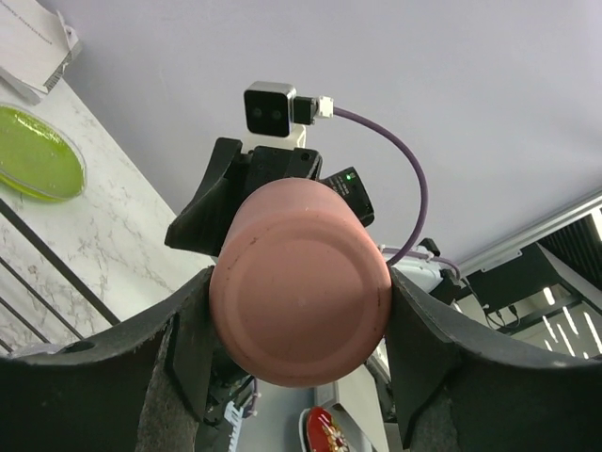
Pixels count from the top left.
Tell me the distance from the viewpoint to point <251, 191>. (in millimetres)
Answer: 309 millimetres, roughly.
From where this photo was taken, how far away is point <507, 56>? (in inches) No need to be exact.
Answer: That's 29 inches.
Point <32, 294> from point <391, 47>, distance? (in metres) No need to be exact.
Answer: That's roughly 0.72 metres.
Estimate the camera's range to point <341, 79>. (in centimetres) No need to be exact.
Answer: Roughly 75 centimetres from the viewpoint.
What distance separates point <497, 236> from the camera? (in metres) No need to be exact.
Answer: Around 0.88 metres.
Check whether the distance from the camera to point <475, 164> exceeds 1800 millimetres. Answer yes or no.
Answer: No
